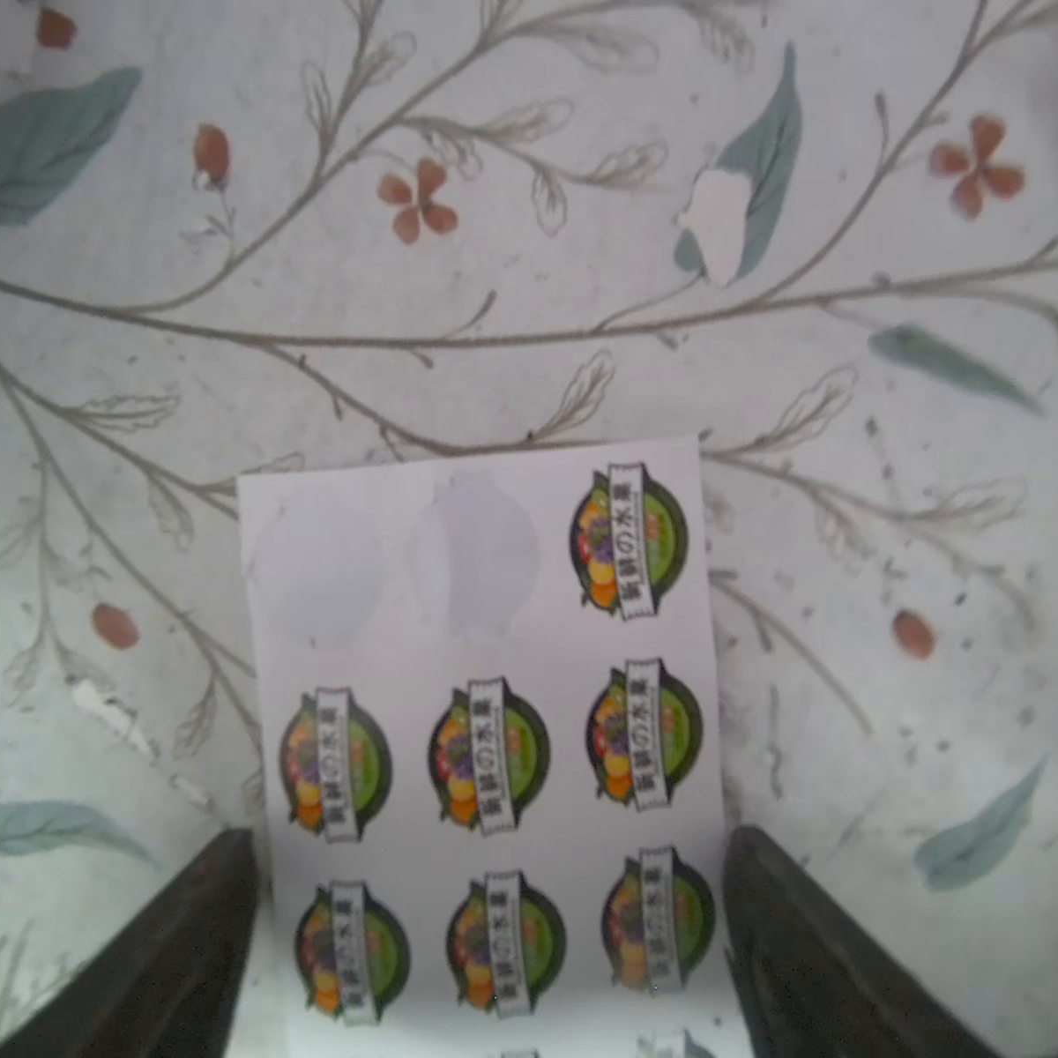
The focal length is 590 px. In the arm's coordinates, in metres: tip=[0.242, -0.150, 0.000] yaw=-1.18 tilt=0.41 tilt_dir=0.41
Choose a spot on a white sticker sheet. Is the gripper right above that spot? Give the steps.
White sticker sheet: at (476, 714)
Where the gripper would land: (503, 857)
Offset right in the image ≈ -0.005 m
Offset up in the image ≈ 0.023 m
Image right, in the arm's axes = (cos(yaw), sin(yaw)) = (cos(-1.18), sin(-1.18)) = (0.381, -0.925)
Image up, in the arm's axes = (-sin(yaw), cos(yaw)) = (0.925, 0.381)
Move = offset right · image right + offset up · image up = -0.005 · (0.381, -0.925) + 0.023 · (0.925, 0.381) = (0.019, 0.013) m
New position = tip + move = (0.242, -0.150) + (0.019, 0.013) = (0.261, -0.137) m
Length of the move = √(0.019² + 0.013²) = 0.023 m
Lined up (within 0.02 m)? 0.023 ≥ 0.02, so no
